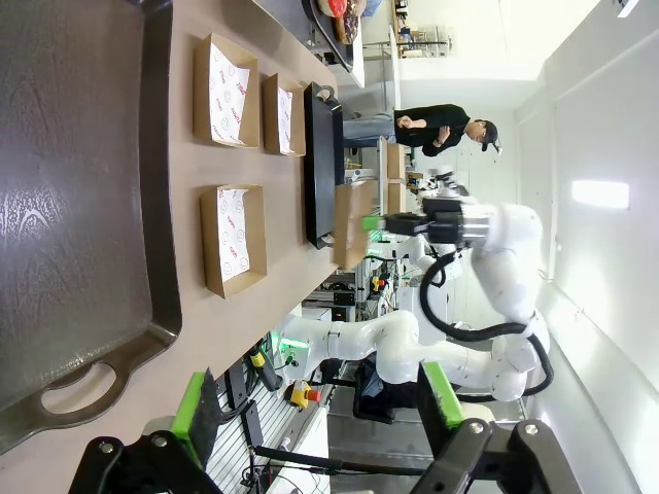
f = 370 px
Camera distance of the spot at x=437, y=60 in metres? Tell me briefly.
3.61 m.
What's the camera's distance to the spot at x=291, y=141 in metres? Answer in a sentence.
I'd say 0.72 m.
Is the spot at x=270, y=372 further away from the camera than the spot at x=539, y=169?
No.
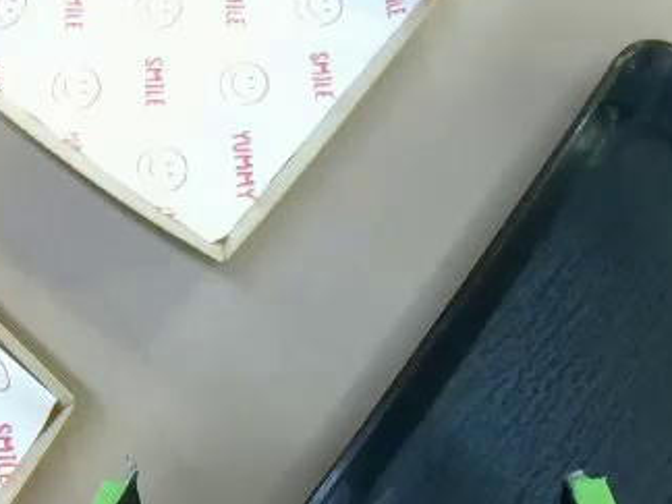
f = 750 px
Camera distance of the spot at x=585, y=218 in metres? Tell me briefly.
0.27 m.
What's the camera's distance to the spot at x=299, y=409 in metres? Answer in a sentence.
I'd say 0.25 m.
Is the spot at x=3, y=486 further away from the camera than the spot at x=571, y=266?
No.
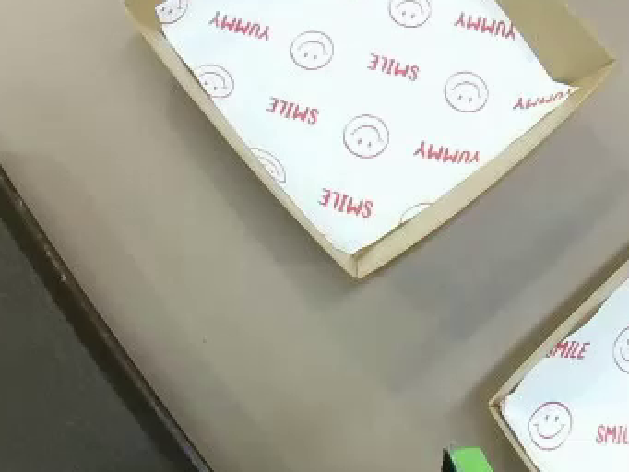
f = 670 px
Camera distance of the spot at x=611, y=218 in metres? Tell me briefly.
0.25 m.
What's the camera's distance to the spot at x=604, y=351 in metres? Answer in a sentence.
I'd say 0.24 m.
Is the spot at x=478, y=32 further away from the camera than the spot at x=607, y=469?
Yes.
